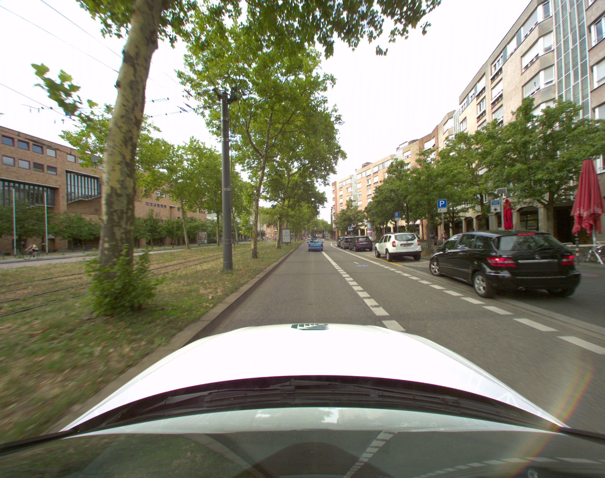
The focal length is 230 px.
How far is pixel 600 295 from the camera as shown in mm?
5154

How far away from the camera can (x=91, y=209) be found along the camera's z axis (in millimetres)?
52170

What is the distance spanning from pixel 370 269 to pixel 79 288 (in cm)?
1066

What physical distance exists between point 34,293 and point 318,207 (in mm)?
32707

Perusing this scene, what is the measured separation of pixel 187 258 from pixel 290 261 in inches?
360

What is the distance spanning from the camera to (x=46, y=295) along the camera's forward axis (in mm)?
6543

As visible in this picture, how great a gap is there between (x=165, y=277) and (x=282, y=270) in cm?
636

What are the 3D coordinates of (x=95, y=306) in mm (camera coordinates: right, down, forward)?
(-3884, 1244, 4154)

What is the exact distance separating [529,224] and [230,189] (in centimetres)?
2990

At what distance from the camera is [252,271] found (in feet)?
29.1

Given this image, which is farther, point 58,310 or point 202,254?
point 202,254

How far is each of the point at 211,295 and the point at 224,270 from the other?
3721 millimetres

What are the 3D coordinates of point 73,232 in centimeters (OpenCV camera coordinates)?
(-3643, -85, 3538)

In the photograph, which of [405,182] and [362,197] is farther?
[362,197]

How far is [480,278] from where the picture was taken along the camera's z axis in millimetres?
5612

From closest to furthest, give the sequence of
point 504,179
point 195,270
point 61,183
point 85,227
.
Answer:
point 195,270
point 504,179
point 85,227
point 61,183

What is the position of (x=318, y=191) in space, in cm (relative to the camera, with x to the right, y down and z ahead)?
(174, -685, 3402)

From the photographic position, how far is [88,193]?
49.7 meters

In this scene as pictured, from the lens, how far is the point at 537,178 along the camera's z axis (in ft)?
40.4

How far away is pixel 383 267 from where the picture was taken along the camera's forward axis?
35.9 ft

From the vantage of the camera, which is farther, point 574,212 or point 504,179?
point 504,179

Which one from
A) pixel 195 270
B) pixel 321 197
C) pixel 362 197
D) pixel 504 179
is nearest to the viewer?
pixel 195 270

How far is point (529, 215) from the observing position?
2750cm
